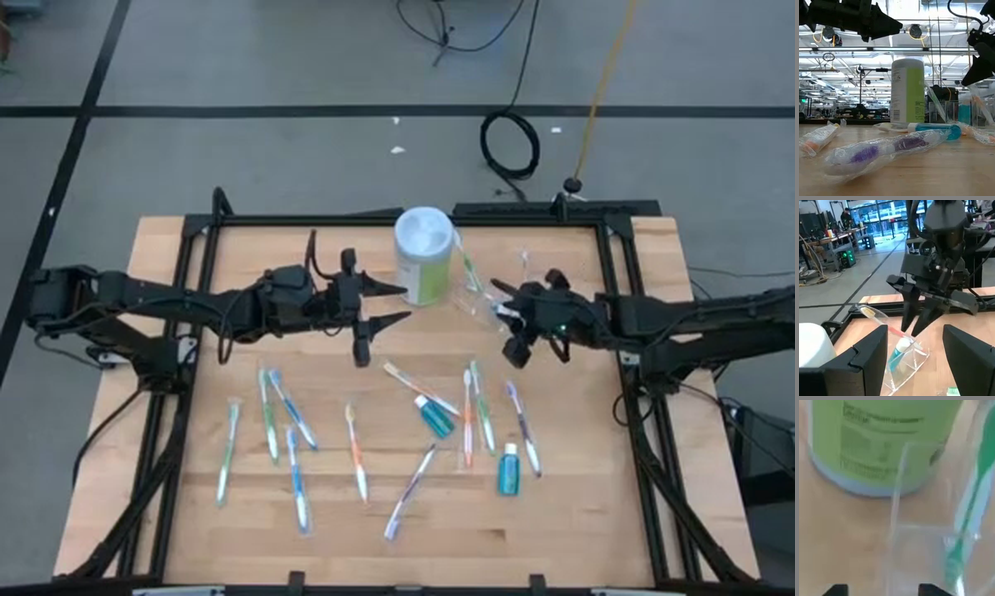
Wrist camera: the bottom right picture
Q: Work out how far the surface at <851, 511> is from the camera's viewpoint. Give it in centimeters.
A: Around 27.1 cm.
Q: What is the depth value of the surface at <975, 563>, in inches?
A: Around 10.3 in.
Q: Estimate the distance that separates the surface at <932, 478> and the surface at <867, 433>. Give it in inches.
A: Around 3.5 in.
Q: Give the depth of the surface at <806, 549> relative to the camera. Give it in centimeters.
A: Around 24.5 cm.
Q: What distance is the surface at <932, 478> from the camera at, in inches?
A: Around 11.8 in.
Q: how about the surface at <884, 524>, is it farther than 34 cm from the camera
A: No.
